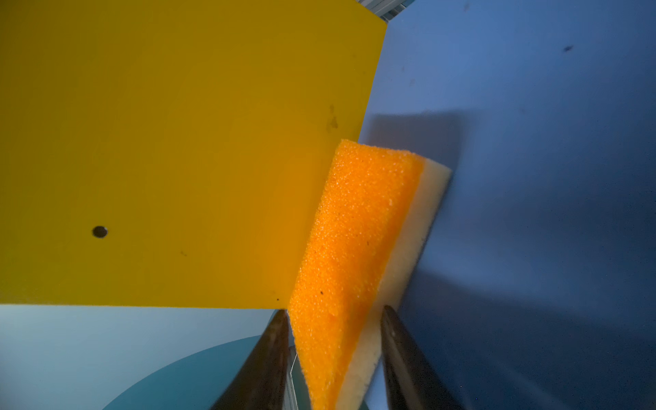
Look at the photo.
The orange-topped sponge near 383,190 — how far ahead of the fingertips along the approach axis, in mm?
26 millimetres.
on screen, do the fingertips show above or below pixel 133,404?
Above.
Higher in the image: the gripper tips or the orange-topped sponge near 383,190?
The orange-topped sponge near 383,190.
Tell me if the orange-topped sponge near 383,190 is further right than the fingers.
Yes.
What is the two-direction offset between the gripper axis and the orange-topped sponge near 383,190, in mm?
25 millimetres to the right, 42 millimetres up.
